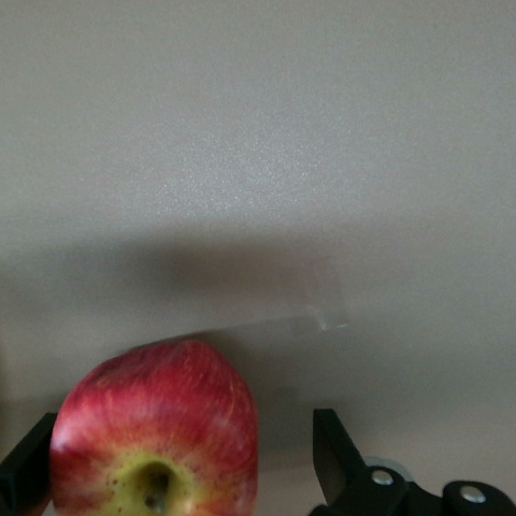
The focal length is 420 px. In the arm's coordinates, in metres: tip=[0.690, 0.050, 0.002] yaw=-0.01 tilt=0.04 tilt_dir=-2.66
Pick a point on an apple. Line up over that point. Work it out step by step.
Apple: pixel (154, 430)
Spot straight below the gripper: (193, 420)
Gap right in the picture ≈ -0.006 m
Gap up in the picture ≈ 0.018 m, ignoring height (the point only appears below the landing spot because of the viewpoint)
Picture right, in the arm's axes = (cos(yaw), sin(yaw)) = (cos(-0.01), sin(-0.01)) = (1.000, -0.010)
Picture up, in the arm's axes = (-sin(yaw), cos(yaw)) = (0.010, 1.000)
Move = gap right * picture right + gap up * picture up = -0.006 * (1.000, -0.010) + 0.018 * (0.010, 1.000) = (-0.006, 0.018) m
Goal = tip + move = (0.690, 0.050) + (-0.006, 0.018) = (0.684, 0.068) m
Distance to move = sqrt((-0.006)^2 + 0.018^2) = 0.019 m
Lined up already (within 0.02 m)? 0.019 < 0.02, so yes
